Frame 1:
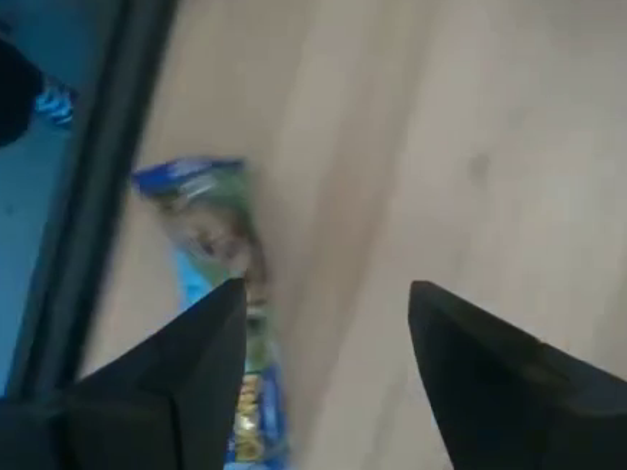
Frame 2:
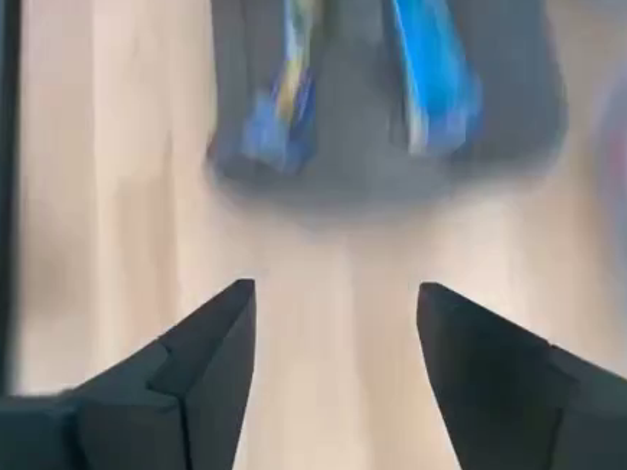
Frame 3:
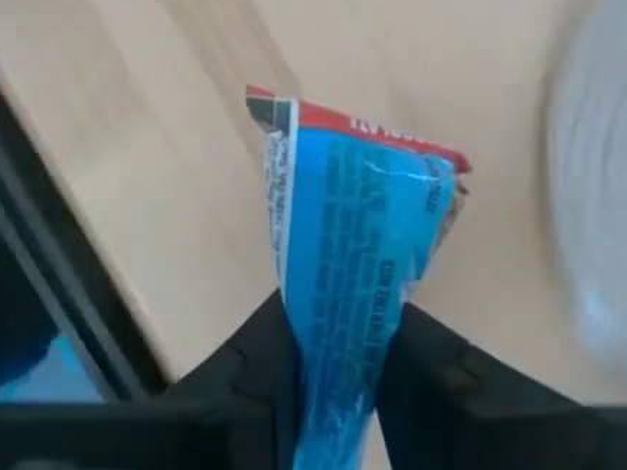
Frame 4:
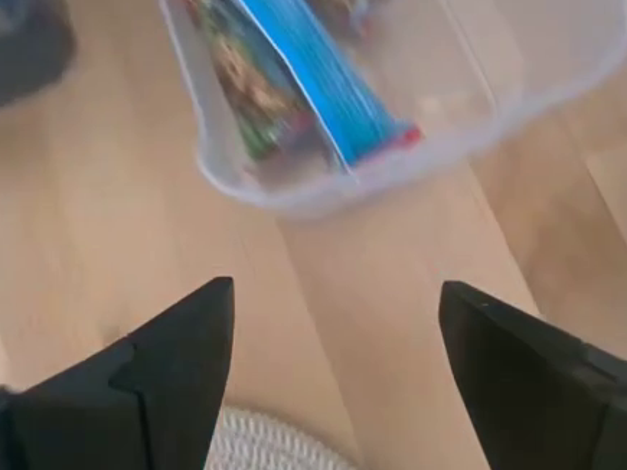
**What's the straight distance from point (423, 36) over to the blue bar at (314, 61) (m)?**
Around 0.066 metres.

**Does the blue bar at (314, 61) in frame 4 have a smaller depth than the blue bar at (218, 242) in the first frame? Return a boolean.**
False

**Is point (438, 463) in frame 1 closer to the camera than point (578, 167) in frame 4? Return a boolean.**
True

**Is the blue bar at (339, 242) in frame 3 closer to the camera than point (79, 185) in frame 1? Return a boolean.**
True

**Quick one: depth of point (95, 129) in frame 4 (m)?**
Around 0.228 metres.

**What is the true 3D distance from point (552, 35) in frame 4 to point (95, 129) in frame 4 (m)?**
Around 0.231 metres.

